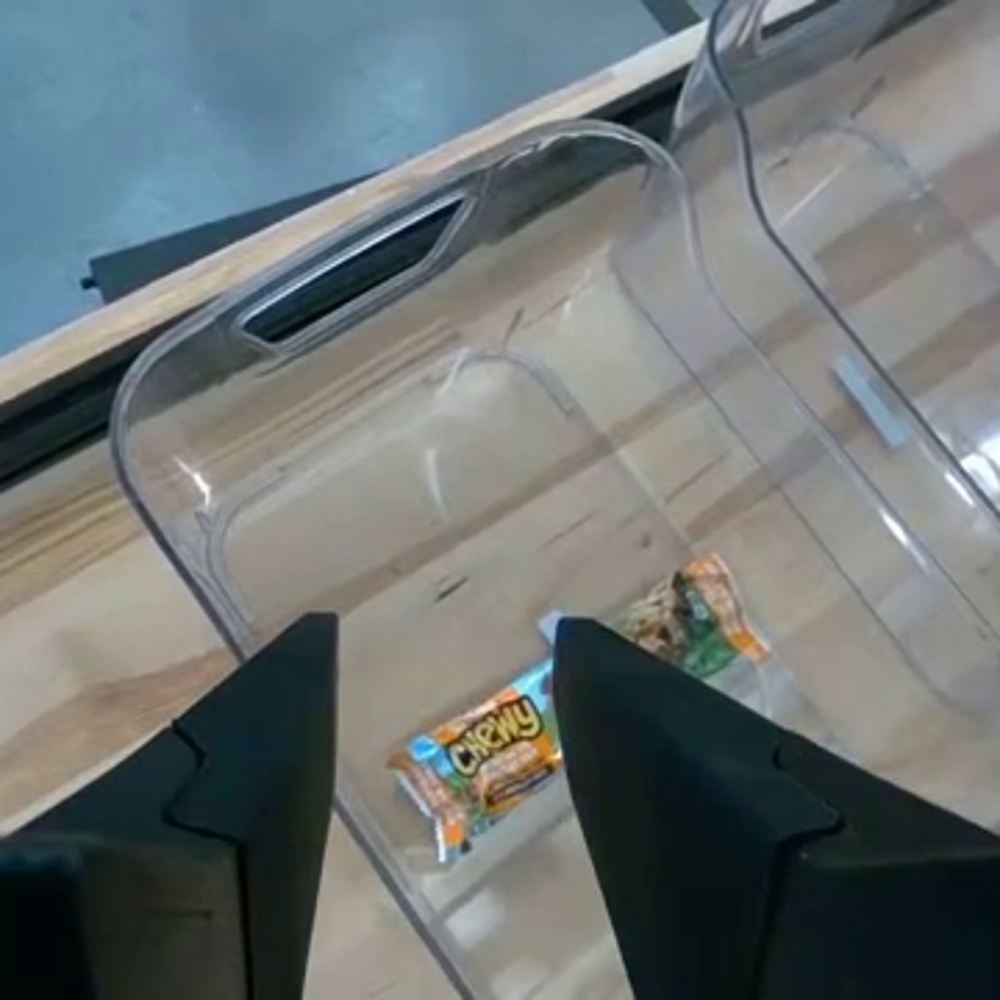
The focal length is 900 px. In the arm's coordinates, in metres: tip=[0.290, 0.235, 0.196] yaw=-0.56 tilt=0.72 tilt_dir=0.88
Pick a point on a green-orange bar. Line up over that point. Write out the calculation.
Green-orange bar: at (481, 756)
Spot straight below the gripper: (347, 780)
Error right in the image ≈ 0.039 m
Error up in the image ≈ 0.006 m
Image right, in the arm's axes = (cos(yaw), sin(yaw)) = (cos(-0.56), sin(-0.56)) = (0.847, -0.531)
Image up, in the arm's axes = (-sin(yaw), cos(yaw)) = (0.531, 0.847)
Move = error right × image right + error up × image up = 0.039 × (0.847, -0.531) + 0.006 × (0.531, 0.847) = (0.036, -0.016) m
Target = tip + move = (0.290, 0.235) + (0.036, -0.016) = (0.326, 0.219) m
Distance to move = √(0.036² + (-0.016)²) = 0.039 m
Already lined up (within 0.02 m)? 0.039 ≥ 0.02, so no
